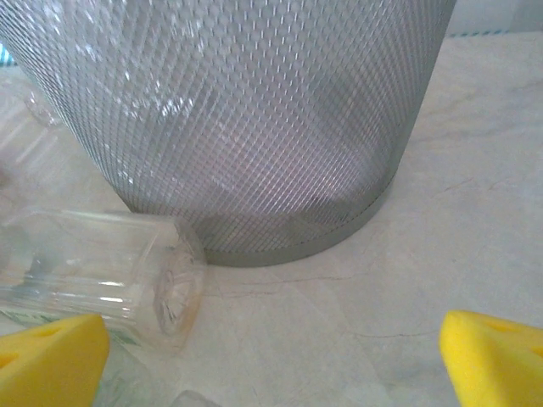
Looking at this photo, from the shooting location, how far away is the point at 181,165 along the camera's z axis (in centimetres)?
14.9

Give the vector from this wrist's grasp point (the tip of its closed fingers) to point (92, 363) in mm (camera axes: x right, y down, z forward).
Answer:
(-47, 6, -7)

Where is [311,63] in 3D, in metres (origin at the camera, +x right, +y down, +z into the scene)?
(0.015, -0.049, 0.115)

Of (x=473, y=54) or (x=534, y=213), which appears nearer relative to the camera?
(x=534, y=213)

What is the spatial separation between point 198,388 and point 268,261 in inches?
3.02

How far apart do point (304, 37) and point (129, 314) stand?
0.432ft

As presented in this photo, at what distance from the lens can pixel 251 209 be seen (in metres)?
0.173

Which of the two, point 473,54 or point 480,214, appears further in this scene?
point 473,54

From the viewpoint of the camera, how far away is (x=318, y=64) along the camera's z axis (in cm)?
11.6

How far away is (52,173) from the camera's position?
28.9 cm

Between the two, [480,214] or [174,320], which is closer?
[174,320]

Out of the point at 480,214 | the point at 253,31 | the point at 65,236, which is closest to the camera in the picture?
the point at 253,31

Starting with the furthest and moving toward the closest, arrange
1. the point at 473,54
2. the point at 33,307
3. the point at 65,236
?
the point at 473,54, the point at 65,236, the point at 33,307

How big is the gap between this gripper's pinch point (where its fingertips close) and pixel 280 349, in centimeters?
8.5

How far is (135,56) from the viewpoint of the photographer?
0.116 m

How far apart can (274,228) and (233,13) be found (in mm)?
112

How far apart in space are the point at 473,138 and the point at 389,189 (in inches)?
3.67

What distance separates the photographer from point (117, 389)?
0.538 ft

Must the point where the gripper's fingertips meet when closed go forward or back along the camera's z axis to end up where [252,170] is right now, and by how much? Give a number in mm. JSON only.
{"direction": "forward", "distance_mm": 57}

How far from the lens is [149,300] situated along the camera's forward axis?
0.150 m

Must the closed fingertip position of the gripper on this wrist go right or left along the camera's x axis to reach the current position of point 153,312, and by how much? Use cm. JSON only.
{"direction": "left", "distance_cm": 5.3}

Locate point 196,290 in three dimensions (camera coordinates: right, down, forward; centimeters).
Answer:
(-4.1, 4.9, 19.0)

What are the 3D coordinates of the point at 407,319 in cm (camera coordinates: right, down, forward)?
(7.2, 5.9, 17.1)

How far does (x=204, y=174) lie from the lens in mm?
153

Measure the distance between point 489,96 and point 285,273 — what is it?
9.84 inches

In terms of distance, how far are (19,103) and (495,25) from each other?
1.854ft

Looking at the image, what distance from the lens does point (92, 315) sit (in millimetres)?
88
